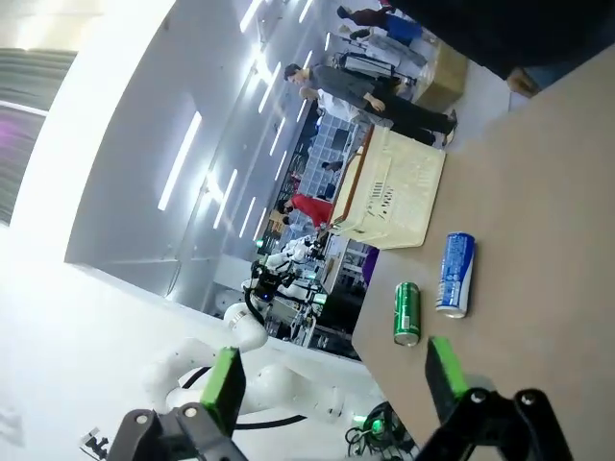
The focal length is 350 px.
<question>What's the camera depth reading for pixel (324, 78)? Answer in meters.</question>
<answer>2.70 meters</answer>
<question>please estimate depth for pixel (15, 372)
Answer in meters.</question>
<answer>1.32 meters</answer>
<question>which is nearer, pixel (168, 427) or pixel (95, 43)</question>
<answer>pixel (168, 427)</answer>
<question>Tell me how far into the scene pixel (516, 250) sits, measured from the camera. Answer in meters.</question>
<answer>0.44 meters</answer>
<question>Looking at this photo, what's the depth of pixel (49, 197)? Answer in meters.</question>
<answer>1.57 meters</answer>
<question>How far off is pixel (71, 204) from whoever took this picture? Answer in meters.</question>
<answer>1.58 meters</answer>
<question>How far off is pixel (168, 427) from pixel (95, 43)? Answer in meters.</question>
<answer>2.51 meters</answer>
